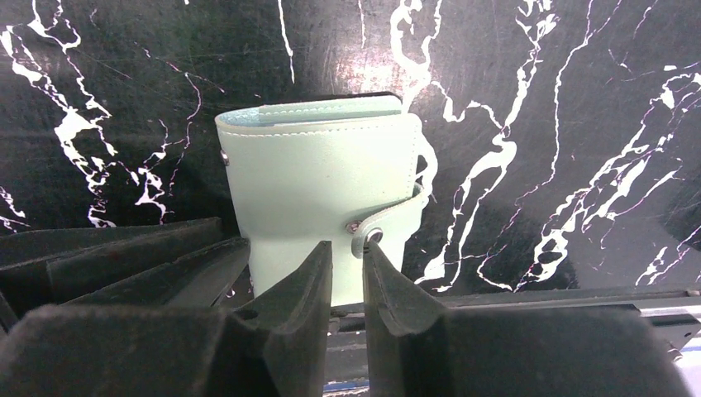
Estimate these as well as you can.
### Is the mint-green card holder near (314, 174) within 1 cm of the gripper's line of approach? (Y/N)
N

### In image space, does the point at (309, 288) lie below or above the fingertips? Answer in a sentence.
The point at (309, 288) appears below the fingertips in the camera image.

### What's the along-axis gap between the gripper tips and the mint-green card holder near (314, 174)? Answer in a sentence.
In the gripper's forward direction, the gap from the tips to the mint-green card holder near (314, 174) measures 2.1 cm.

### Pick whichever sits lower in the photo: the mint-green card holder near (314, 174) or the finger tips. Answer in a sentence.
In the photo, the finger tips appear lower than the mint-green card holder near (314, 174).

